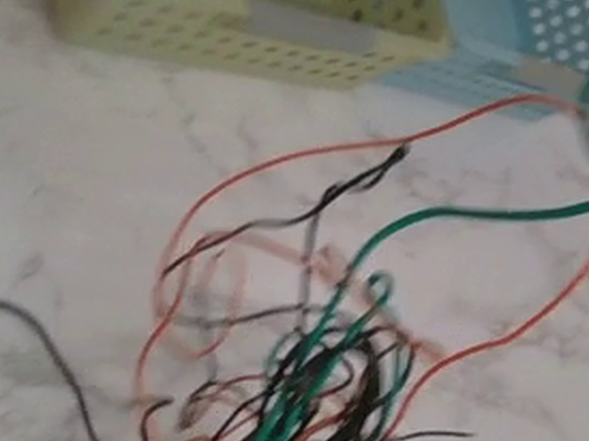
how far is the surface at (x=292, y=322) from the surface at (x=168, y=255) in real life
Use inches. Roughly 3.2 in.
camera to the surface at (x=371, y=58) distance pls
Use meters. Its depth is about 0.482 m.
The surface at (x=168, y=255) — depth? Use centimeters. Maybe 42.4 cm.
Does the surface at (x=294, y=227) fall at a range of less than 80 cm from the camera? Yes.
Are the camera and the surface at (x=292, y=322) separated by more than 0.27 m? Yes.
